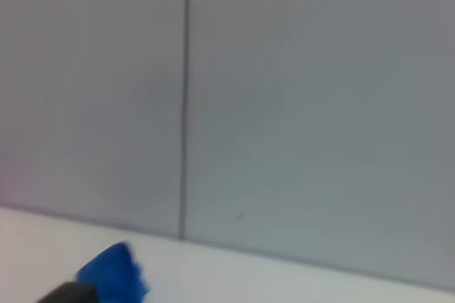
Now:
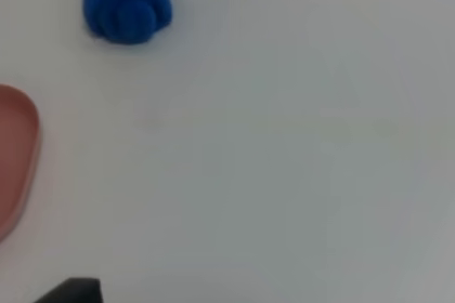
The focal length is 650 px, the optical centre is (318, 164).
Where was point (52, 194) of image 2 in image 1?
out of view
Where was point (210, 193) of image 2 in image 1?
out of view
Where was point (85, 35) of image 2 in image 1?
out of view
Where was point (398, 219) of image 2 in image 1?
out of view
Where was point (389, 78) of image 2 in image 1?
out of view
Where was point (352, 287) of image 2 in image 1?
out of view
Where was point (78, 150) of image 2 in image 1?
out of view
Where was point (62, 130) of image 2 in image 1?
out of view
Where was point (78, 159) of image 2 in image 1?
out of view
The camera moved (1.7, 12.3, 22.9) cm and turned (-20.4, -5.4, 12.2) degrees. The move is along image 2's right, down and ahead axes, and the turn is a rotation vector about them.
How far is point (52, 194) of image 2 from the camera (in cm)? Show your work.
Match in image 1: out of view, so can't triangulate
Depth ≈ 42.6 cm
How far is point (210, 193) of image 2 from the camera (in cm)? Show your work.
Match in image 1: out of view, so can't triangulate
Depth ≈ 41.4 cm
